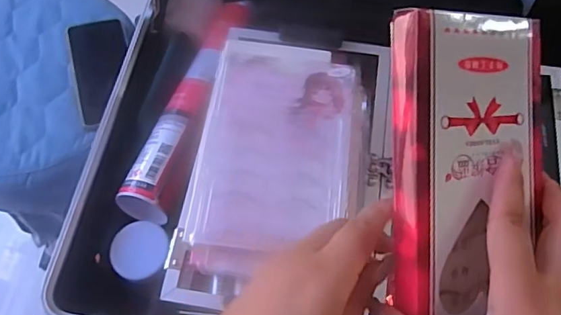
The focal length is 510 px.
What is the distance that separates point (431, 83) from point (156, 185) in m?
0.291

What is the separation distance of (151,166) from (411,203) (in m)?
0.285

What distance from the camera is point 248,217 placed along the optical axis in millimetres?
342

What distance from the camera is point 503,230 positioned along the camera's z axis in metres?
0.249

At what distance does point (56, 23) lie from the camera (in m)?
0.720

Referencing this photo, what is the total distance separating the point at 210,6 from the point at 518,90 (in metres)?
0.431

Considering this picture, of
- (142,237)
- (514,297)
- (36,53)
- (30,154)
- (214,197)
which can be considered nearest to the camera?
(514,297)

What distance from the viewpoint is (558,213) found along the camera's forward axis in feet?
0.871

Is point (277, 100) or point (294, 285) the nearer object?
point (294, 285)

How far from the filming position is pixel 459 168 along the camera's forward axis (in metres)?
0.257

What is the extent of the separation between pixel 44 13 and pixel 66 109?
170 mm

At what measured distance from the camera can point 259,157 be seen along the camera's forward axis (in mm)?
361

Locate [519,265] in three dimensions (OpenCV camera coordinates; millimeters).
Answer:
(113, 51, 242)

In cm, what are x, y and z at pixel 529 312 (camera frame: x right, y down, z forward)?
(11.3, 7.0, 23.2)

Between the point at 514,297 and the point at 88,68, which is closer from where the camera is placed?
the point at 514,297

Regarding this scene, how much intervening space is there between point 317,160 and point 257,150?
4.3cm

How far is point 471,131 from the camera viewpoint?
0.854 ft

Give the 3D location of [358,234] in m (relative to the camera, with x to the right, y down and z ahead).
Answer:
(0.039, 0.039, 0.256)

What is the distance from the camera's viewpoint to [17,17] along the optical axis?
728mm

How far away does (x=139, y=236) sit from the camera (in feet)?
1.530

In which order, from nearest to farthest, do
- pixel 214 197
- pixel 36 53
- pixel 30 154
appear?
pixel 214 197 → pixel 30 154 → pixel 36 53

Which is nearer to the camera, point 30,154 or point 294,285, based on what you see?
point 294,285

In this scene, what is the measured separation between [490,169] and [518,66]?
0.058 metres
